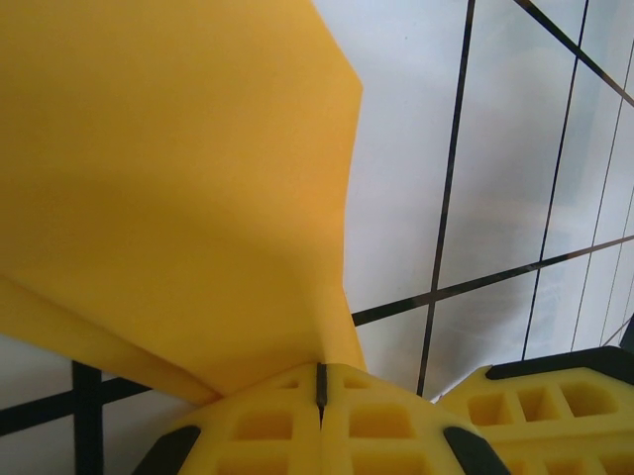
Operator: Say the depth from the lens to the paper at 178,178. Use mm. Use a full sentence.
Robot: From the lens, the paper at 178,178 is about 60 millimeters away.
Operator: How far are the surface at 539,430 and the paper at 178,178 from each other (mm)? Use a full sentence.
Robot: The real-world distance between the surface at 539,430 and the paper at 178,178 is approximately 100 millimeters.
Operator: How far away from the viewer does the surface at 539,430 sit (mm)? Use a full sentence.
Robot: The image puts the surface at 539,430 at a depth of 94 millimeters.
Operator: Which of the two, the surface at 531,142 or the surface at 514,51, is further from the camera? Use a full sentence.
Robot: Out of the surface at 531,142 and the surface at 514,51, the one further from the camera is the surface at 531,142.
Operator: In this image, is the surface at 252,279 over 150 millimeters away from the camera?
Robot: no
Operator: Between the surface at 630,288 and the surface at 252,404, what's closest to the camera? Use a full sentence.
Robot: Looking at the surface at 630,288 and the surface at 252,404, the camera sits closer to the surface at 252,404.
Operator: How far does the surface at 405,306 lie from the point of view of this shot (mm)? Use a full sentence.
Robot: From the lens, the surface at 405,306 is about 117 millimeters away.
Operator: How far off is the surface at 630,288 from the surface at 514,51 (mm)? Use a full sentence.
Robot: In the real scene, the surface at 514,51 and the surface at 630,288 are separated by 390 millimeters, point to point.
